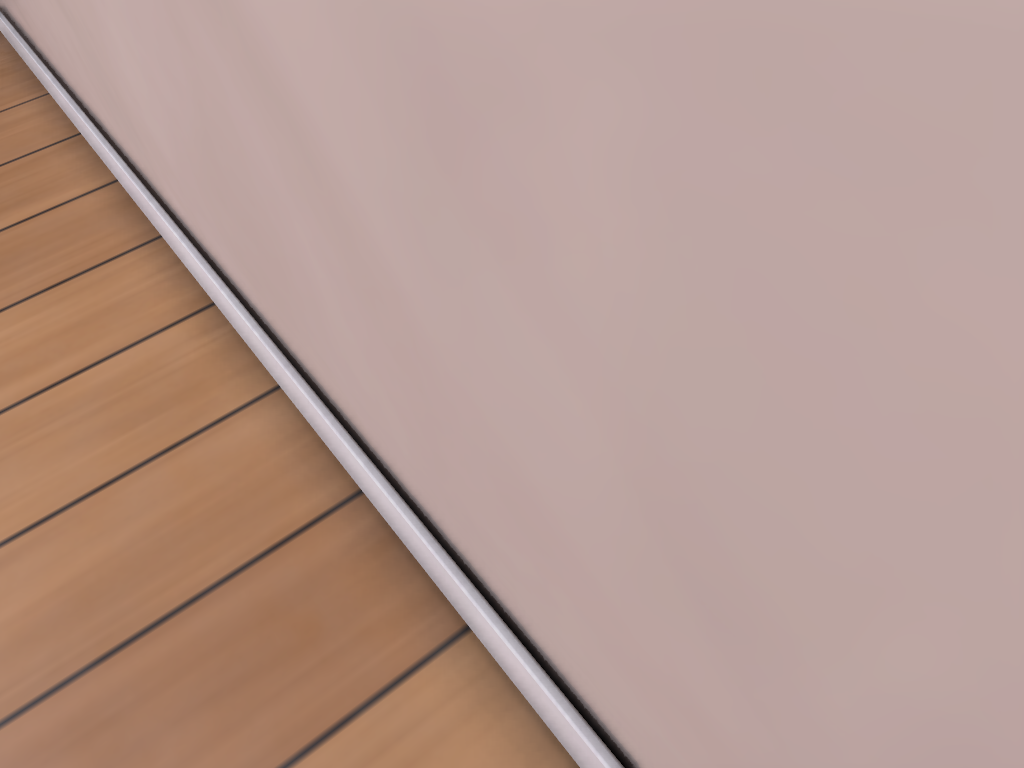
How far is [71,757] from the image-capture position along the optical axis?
1.475 ft

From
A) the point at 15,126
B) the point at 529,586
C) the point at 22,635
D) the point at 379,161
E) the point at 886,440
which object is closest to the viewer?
the point at 886,440

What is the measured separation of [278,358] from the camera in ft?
1.841

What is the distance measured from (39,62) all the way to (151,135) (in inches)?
19.05

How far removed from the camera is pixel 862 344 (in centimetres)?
11.7

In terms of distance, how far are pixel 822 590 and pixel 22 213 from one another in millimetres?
896

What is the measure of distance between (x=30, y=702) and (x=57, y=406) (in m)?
0.247

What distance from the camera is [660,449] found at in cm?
18.6

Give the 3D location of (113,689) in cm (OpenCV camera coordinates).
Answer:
(-23.9, 18.4, 47.4)

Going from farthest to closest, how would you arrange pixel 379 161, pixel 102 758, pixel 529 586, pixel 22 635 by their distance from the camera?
pixel 22 635
pixel 102 758
pixel 529 586
pixel 379 161

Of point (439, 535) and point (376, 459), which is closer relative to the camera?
point (439, 535)

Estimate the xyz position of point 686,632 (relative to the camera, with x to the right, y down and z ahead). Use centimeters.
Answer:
(5.1, 7.3, 23.2)

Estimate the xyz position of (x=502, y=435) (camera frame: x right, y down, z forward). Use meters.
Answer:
(-0.003, 0.018, 0.276)

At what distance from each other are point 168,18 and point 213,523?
328 millimetres

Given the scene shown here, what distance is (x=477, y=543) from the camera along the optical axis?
0.397m

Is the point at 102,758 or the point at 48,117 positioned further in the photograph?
the point at 48,117

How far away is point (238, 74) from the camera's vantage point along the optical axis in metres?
0.309

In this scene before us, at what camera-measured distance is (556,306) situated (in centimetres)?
19.1

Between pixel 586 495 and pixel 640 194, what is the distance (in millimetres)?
120

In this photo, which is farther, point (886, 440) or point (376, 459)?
point (376, 459)

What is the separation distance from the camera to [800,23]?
3.85 inches

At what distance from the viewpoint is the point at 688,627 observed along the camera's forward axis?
0.751 feet
